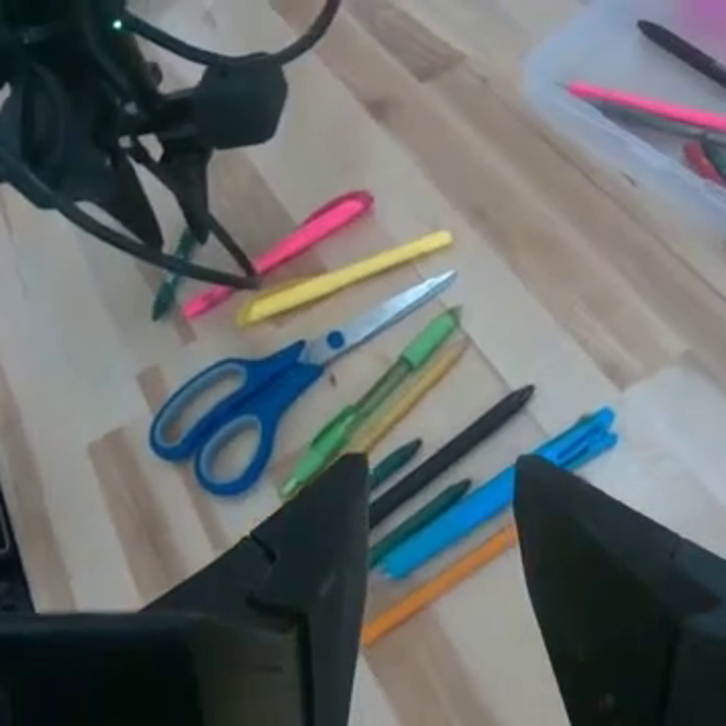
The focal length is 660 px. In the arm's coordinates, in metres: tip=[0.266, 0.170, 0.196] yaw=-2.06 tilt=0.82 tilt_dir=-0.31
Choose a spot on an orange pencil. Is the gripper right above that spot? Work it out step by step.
Orange pencil: pixel (493, 547)
Spot straight below the gripper: (491, 607)
Gap right in the picture: about 0.003 m
Gap up in the picture: about 0.026 m
Picture right, in the arm's axes = (cos(yaw), sin(yaw)) = (cos(-2.06), sin(-2.06)) = (-0.470, -0.883)
Picture up, in the arm's axes = (-sin(yaw), cos(yaw)) = (0.883, -0.470)
Move = gap right * picture right + gap up * picture up = 0.003 * (-0.470, -0.883) + 0.026 * (0.883, -0.470) = (0.022, -0.015) m
Target = tip + move = (0.266, 0.170) + (0.022, -0.015) = (0.288, 0.155) m
Length of the move = sqrt(0.022^2 + (-0.015)^2) = 0.027 m
Lined up (within 0.02 m)? 0.027 >= 0.02, so no
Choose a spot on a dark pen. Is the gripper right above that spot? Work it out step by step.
Dark pen: pixel (503, 412)
Spot straight below the gripper: (491, 607)
Gap right in the picture: about 0.012 m
Gap up in the picture: about 0.095 m
Picture right, in the arm's axes = (cos(yaw), sin(yaw)) = (cos(-2.06), sin(-2.06)) = (-0.470, -0.883)
Picture up, in the arm's axes = (-sin(yaw), cos(yaw)) = (0.883, -0.470)
Move = gap right * picture right + gap up * picture up = 0.012 * (-0.470, -0.883) + 0.095 * (0.883, -0.470) = (0.078, -0.055) m
Target = tip + move = (0.266, 0.170) + (0.078, -0.055) = (0.344, 0.115) m
Length of the move = sqrt(0.078^2 + (-0.055)^2) = 0.095 m
Lined up (within 0.02 m)? 0.095 >= 0.02, so no
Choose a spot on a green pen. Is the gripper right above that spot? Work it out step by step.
Green pen: pixel (341, 430)
Spot straight below the gripper: (491, 607)
Gap right in the picture: about -0.073 m
Gap up in the picture: about 0.089 m
Picture right, in the arm's axes = (cos(yaw), sin(yaw)) = (cos(-2.06), sin(-2.06)) = (-0.470, -0.883)
Picture up, in the arm's axes = (-sin(yaw), cos(yaw)) = (0.883, -0.470)
Move = gap right * picture right + gap up * picture up = -0.073 * (-0.470, -0.883) + 0.089 * (0.883, -0.470) = (0.113, 0.023) m
Target = tip + move = (0.266, 0.170) + (0.113, 0.023) = (0.379, 0.193) m
Length of the move = sqrt(0.113^2 + 0.023^2) = 0.115 m
Lined up (within 0.02 m)? 0.115 >= 0.02, so no
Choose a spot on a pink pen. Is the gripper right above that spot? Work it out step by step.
Pink pen: pixel (345, 210)
Spot straight below the gripper: (491, 607)
Gap right in the picture: about -0.075 m
Gap up in the picture: about 0.237 m
Picture right, in the arm's axes = (cos(yaw), sin(yaw)) = (cos(-2.06), sin(-2.06)) = (-0.470, -0.883)
Picture up, in the arm's axes = (-sin(yaw), cos(yaw)) = (0.883, -0.470)
Move = gap right * picture right + gap up * picture up = -0.075 * (-0.470, -0.883) + 0.237 * (0.883, -0.470) = (0.245, -0.045) m
Target = tip + move = (0.266, 0.170) + (0.245, -0.045) = (0.511, 0.125) m
Length of the move = sqrt(0.245^2 + (-0.045)^2) = 0.249 m
Lined up (within 0.02 m)? 0.249 >= 0.02, so no
